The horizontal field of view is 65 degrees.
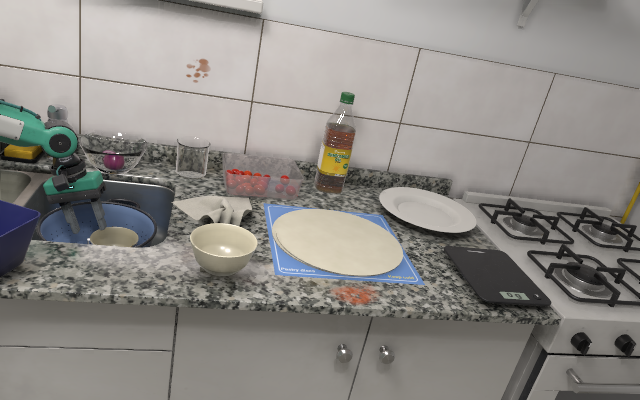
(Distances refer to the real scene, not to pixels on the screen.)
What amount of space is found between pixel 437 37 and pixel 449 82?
132 millimetres

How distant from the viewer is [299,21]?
1301 millimetres

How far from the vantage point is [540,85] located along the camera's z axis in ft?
4.890

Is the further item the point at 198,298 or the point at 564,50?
the point at 564,50

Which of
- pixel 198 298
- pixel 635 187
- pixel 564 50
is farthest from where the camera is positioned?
pixel 635 187

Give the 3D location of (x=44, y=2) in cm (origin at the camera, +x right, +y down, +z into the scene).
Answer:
(-64.2, -46.0, 118.1)

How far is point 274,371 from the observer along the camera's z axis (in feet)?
3.450

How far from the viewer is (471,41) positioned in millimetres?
1401

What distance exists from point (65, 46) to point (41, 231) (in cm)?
45.7

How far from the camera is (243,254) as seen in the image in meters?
0.998

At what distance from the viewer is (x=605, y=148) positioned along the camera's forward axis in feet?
5.334

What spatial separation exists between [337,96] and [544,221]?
29.83 inches

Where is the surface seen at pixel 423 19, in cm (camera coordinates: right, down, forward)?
(27.6, -48.2, 135.3)

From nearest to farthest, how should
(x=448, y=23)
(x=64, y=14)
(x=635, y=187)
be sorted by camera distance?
(x=64, y=14) < (x=448, y=23) < (x=635, y=187)

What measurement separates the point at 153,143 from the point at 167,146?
0.126 ft

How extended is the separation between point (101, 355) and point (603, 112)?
1534 millimetres

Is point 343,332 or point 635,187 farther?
point 635,187

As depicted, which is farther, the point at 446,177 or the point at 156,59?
the point at 446,177

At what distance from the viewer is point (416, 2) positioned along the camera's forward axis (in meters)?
1.330

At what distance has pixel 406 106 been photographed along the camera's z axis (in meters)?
1.447

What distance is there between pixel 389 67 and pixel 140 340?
92.8 cm

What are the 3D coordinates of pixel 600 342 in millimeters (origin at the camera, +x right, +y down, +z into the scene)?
(628, 319, 1134)

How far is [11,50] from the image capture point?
1213 mm
